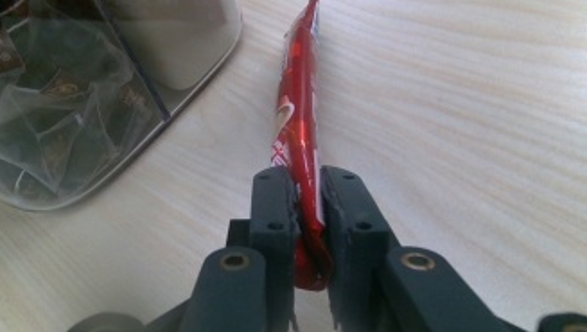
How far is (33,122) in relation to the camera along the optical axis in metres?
0.130

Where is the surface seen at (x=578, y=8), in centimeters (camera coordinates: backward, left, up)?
(-19.2, -13.4, 7.4)

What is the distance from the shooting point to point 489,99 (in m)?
0.170

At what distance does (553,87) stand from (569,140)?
2.7cm

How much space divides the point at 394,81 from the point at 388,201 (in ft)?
0.198

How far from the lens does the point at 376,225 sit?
79 millimetres

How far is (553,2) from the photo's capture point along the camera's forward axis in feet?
0.642

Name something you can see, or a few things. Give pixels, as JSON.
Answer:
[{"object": "red stick packet", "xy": [298, 122]}, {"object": "clear-walled container", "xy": [113, 69]}]

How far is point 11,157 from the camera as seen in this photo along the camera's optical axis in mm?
135

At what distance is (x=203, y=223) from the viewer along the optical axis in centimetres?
15.4

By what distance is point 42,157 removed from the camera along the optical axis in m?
0.140

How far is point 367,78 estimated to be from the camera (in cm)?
18.4

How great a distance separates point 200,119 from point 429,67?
0.356ft

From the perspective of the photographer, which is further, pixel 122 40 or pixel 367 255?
pixel 122 40

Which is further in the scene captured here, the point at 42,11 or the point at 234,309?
the point at 42,11

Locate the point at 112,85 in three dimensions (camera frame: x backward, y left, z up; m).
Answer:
(-0.144, 0.069, 0.031)

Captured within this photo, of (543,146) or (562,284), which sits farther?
(543,146)

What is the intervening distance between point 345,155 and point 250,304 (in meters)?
0.111
